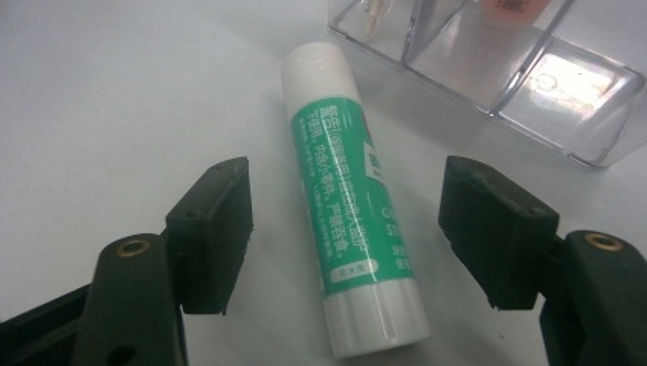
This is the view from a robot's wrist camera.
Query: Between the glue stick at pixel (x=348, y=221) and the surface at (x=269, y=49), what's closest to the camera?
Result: glue stick at pixel (x=348, y=221)
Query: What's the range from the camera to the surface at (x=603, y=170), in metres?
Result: 0.118
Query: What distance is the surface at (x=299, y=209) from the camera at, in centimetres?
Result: 11.3
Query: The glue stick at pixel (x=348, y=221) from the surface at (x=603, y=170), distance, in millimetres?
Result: 101
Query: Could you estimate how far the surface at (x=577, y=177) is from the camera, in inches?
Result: 4.6
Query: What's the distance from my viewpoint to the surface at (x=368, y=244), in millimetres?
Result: 82
